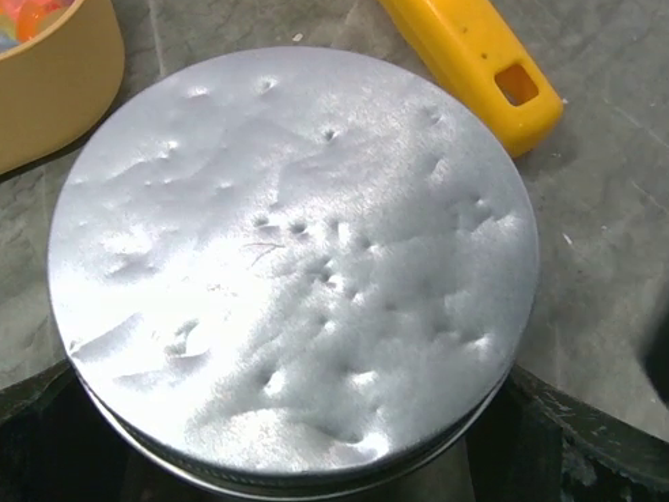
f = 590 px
Q1. What's the fingertip-to-target distance if the target is the round metal lid?
A1. 6 centimetres.

